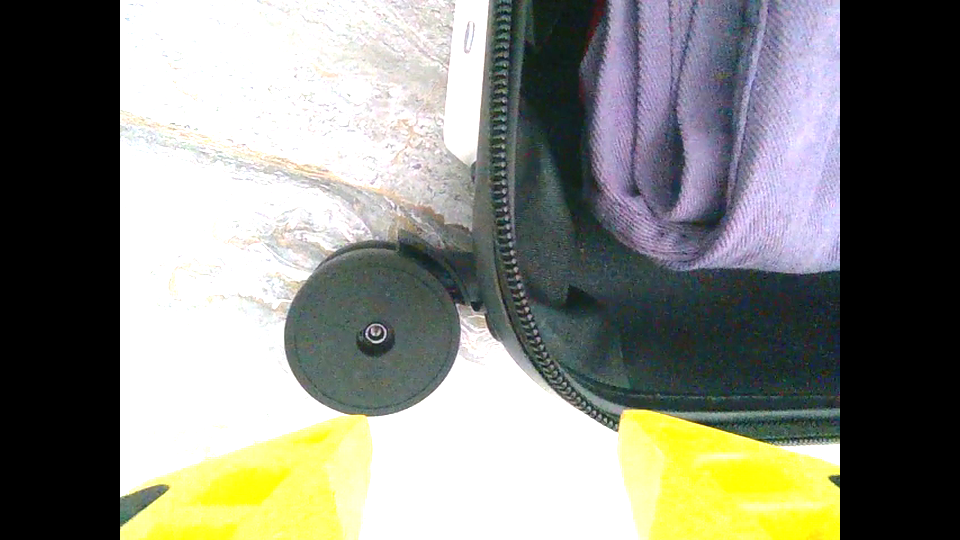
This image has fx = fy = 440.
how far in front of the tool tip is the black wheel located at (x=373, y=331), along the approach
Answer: 59 mm
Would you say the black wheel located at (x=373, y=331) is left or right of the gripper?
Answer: Left
